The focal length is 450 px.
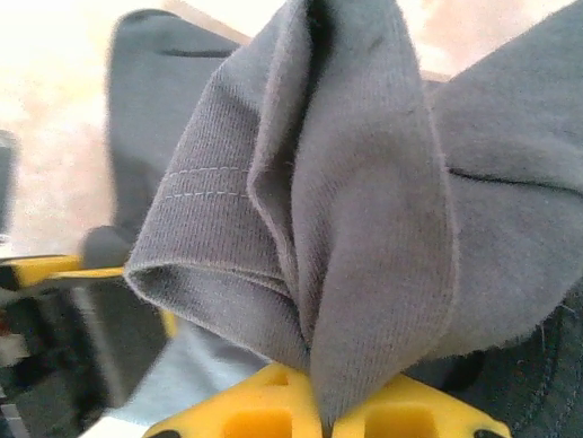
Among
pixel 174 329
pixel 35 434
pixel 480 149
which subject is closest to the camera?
pixel 480 149

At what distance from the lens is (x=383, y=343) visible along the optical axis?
68mm

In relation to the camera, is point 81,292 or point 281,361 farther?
point 81,292

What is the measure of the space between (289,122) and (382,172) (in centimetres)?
1.9

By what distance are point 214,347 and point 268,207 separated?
0.594ft

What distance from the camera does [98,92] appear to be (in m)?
0.260

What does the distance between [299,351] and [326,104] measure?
0.045 metres

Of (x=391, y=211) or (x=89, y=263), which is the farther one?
(x=89, y=263)

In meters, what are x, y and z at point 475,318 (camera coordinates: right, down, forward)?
(0.033, 0.018, 0.078)

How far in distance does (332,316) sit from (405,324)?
1.2 cm

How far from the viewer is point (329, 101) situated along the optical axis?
77 mm

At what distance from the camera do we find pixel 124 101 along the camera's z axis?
255mm

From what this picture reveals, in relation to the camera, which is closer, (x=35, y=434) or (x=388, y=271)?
(x=388, y=271)

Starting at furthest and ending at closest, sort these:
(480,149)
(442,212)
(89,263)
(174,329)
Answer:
(89,263), (174,329), (480,149), (442,212)

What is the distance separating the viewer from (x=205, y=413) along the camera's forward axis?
0.070m

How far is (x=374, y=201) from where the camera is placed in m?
0.073

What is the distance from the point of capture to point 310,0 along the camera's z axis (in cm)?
7.2

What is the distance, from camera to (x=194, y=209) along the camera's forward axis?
83mm

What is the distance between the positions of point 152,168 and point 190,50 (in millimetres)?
69

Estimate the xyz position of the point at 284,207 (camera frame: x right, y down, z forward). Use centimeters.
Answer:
(-0.1, -0.2, 8.3)

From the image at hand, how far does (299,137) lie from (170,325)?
158mm

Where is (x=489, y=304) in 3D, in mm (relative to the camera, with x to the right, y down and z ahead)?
(36, 15, 78)

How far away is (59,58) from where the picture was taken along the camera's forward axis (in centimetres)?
26.3
